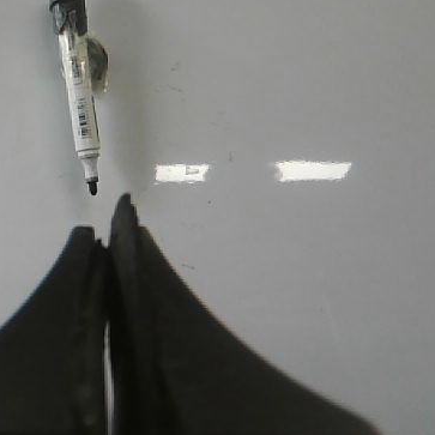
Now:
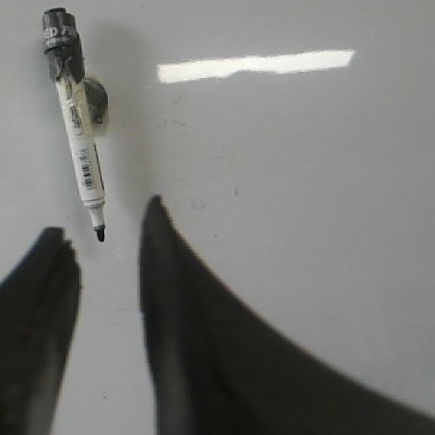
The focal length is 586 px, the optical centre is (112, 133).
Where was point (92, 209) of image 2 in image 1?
[86, 159]
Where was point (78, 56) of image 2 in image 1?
[82, 12]
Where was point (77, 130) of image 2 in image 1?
[76, 79]
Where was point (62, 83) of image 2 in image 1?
[65, 35]
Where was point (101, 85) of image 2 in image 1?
[101, 46]
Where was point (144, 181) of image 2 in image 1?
[138, 143]
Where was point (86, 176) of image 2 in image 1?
[83, 125]
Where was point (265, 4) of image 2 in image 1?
out of view
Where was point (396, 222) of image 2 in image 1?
[392, 198]
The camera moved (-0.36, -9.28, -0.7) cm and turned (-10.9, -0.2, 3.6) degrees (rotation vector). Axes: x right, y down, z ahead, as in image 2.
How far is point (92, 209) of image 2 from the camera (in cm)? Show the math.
Same point in image 1: (86, 159)
Lens distortion: small
Corrected for the turn = (86, 159) rotated by (10.9, 0.2, -3.6) degrees = (86, 49)
Parallax in y = 49 - 209 = -160 px
Pixels from centre = 49 - 133 = -84 px
Depth = (focal length * move down - pixels from centre * move ahead) / parallax = (586 * (-9.28) - (-84) * (-0.7)) / (-160) = (-5438.08 - 58.8) / (-160) = -5496.88 / (-160) = 34.4 cm
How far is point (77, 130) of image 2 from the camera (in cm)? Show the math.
Same point in image 1: (76, 79)
Lens distortion: small
Corrected for the turn = (76, 79) rotated by (10.9, 0.2, -3.6) degrees = (70, -34)
Parallax in y = -34 - 130 = -164 px
Pixels from centre = -34 - 133 = -167 px
Depth = (focal length * move down - pixels from centre * move ahead) / parallax = (586 * (-9.28) - (-167) * (-0.7)) / (-164) = (-5438.08 - 116.9) / (-164) = -5554.98 / (-164) = 33.9 cm
